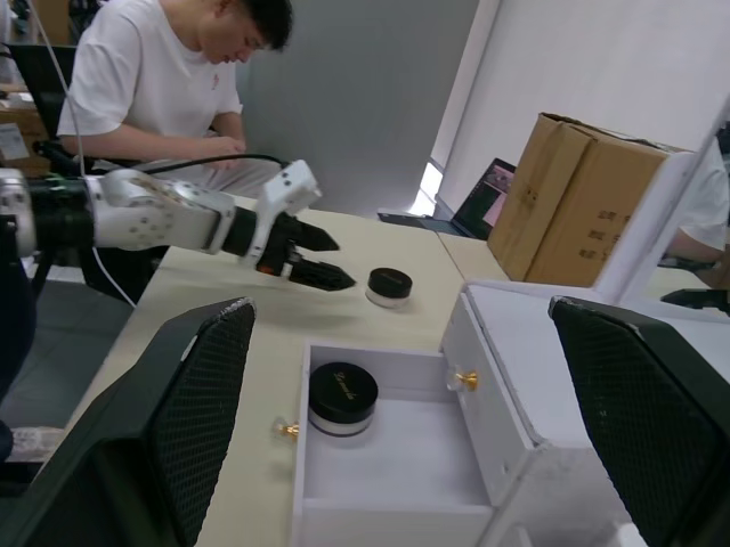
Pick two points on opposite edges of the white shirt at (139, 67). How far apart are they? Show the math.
Real size ≈ 38.4 cm
Edges: (75, 66), (234, 70)
Size in the image = √((234 − 75)² + (70 − 66)²) = 159 px
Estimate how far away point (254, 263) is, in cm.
44.8
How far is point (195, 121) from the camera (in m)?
1.099
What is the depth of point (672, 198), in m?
0.331
